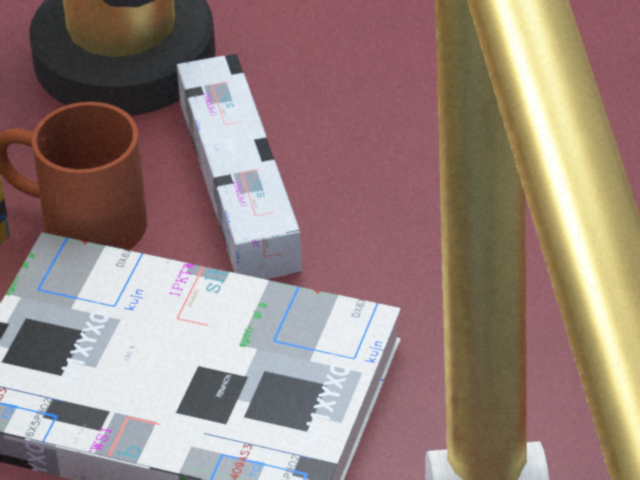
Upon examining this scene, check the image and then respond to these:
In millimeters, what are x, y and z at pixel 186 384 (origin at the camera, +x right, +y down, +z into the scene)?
(-81, 88, 1401)

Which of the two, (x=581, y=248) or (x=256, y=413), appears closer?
(x=581, y=248)

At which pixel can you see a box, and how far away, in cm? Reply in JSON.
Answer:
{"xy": [239, 169], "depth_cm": 152.4}

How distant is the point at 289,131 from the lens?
5.271 feet

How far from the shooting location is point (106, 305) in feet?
4.759

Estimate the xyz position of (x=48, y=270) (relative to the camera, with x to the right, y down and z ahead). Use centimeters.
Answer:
(-17.3, 1.9, 147.4)

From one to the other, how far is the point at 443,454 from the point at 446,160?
0.184 meters

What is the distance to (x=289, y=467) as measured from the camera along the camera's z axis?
1.352 metres

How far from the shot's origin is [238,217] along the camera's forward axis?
4.892 feet

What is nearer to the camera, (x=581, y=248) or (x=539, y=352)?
(x=581, y=248)

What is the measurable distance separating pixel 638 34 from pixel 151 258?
42.1 centimetres

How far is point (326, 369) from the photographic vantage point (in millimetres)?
1407

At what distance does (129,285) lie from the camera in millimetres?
1463

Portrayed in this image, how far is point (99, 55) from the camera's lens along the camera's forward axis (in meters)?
1.616

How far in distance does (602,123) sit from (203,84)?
0.653 m

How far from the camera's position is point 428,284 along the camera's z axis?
149.7 cm

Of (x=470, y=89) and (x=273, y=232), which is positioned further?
(x=273, y=232)

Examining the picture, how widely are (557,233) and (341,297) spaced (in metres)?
0.521
